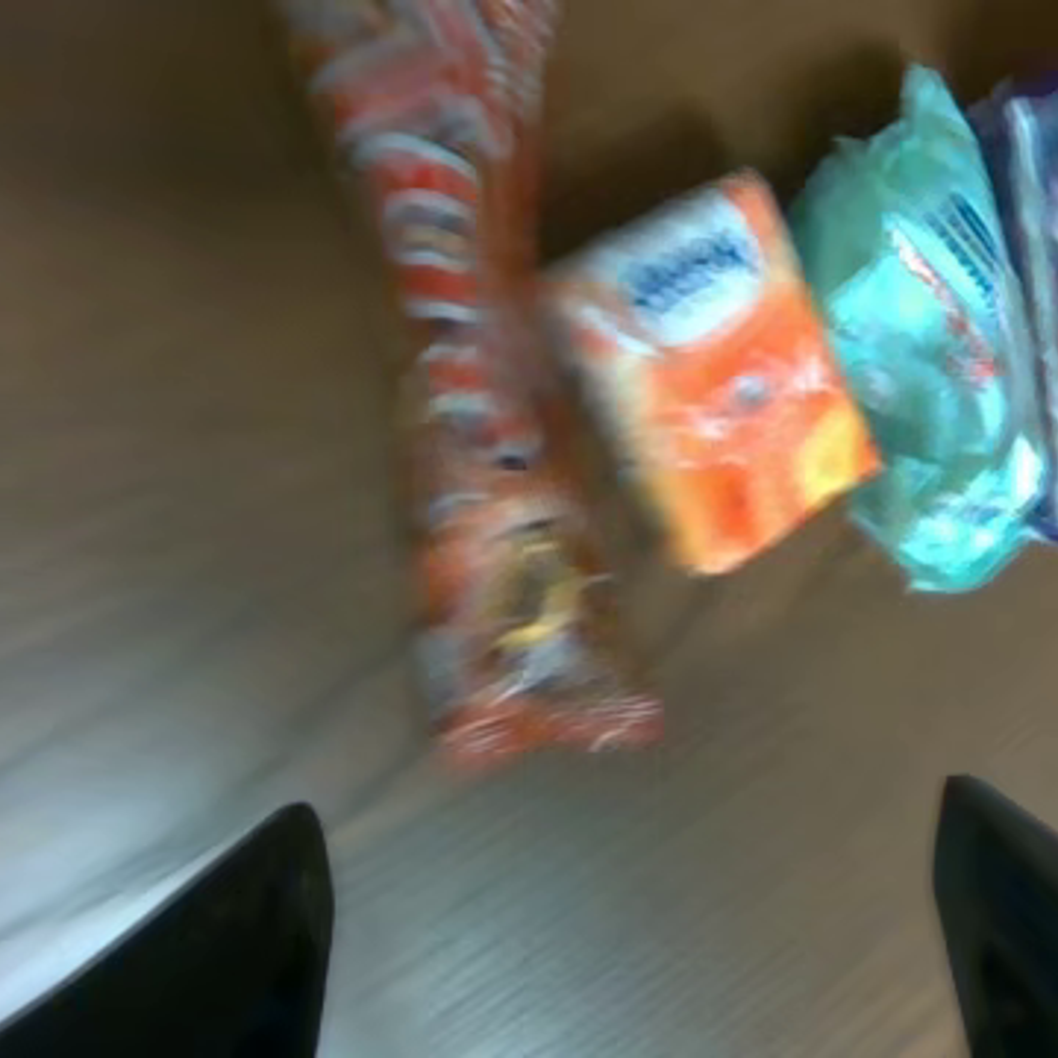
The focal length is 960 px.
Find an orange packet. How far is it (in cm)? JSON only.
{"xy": [686, 318], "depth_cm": 19.6}
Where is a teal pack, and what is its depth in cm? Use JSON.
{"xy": [894, 210], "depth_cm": 20.2}
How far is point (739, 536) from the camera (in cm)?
21.3
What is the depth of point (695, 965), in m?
0.263
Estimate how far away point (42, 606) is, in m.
0.185
